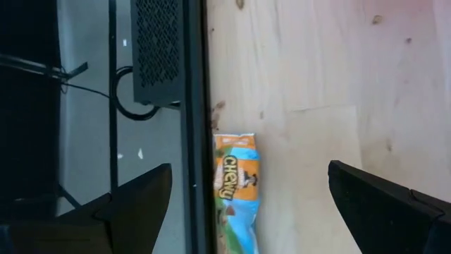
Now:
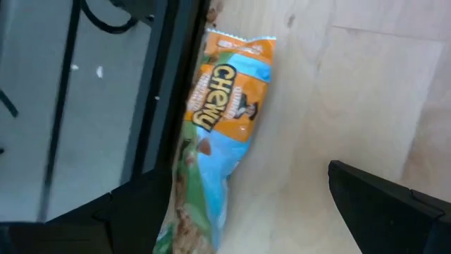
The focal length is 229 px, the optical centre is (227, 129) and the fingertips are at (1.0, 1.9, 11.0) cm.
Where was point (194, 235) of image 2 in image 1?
out of view
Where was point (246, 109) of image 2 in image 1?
[249, 179]
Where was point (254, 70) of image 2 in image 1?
[246, 155]
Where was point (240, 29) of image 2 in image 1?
[233, 127]
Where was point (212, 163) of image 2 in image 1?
[238, 220]
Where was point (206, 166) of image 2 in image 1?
[235, 222]
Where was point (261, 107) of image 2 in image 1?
[259, 176]
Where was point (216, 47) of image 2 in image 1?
[221, 144]
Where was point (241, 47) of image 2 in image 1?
[236, 141]
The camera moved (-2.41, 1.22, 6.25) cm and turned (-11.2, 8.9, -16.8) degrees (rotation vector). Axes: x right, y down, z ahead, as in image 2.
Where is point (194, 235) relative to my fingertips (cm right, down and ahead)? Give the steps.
Match in image 1: out of view, so can't triangulate
Depth ≈ 10.0 cm
Right of the camera = (x − centre x) × depth / focal length = (194 − 227) × 10.0 / 229 = -1.4 cm
Down from the camera = (y − centre y) × depth / focal length = (235 − 129) × 10.0 / 229 = 4.6 cm
Offset = (right, down, depth) − fingertips = (-1.4, 4.6, 10.0) − (1.0, 1.9, 11.0) = (-2.4, 2.7, -1.0) cm
Would the fingertips close on that exact spot? no
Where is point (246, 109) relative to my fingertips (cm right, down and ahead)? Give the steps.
Match in image 1: (249, 179)
Lens distortion: small
Corrected for the turn = (249, 179) rotated by (11.2, -8.9, 16.8) degrees = (205, 133)
Disparity in x = 205 − 246 = -41 px
Pixels from centre = 205 − 227 = -22 px
Depth = (focal length × move right − pixels from centre × move ahead) / disparity = (229 × (-2.41) − (-22) × 6.25) / (-41) = (-551.89 − (-137.5)) / (-41) = -414.39 / (-41) = 10.1 cm
Right of the camera = (x − centre x) × depth / focal length = (246 − 227) × 10.1 / 229 = 0.8 cm
Down from the camera = (y − centre y) × depth / focal length = (109 − 129) × 10.1 / 229 = -0.9 cm
Offset = (right, down, depth) − fingertips = (0.8, -0.9, 10.1) − (1.0, 1.9, 11.0) = (-0.2, -2.8, -0.9) cm
Would the fingertips close on that exact spot? no
